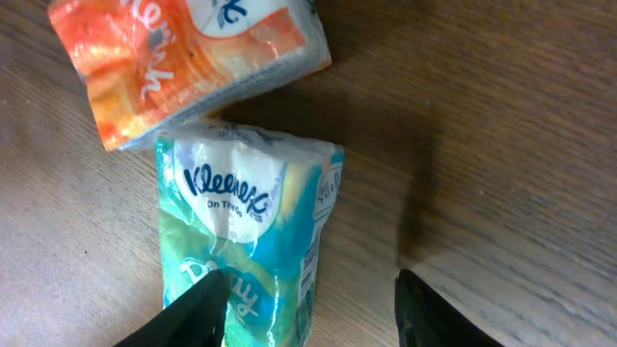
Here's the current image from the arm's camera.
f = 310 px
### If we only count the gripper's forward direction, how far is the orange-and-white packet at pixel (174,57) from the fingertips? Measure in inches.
Estimated 0.7 inches.

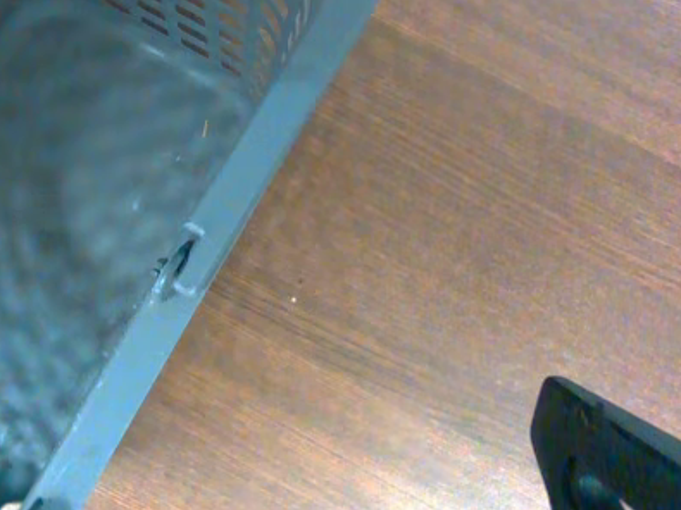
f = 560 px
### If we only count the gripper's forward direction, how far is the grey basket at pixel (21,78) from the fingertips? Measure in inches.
Estimated 15.1 inches.

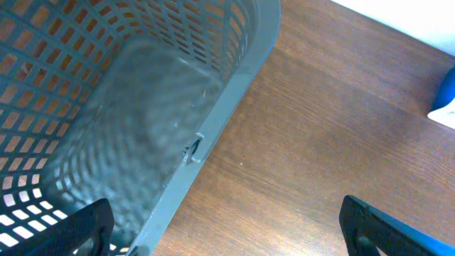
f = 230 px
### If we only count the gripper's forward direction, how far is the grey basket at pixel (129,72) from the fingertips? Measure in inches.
Estimated 15.1 inches.

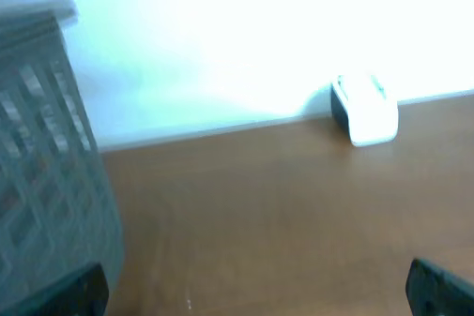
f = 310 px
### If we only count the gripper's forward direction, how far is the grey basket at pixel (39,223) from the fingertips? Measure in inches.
Estimated 4.1 inches.

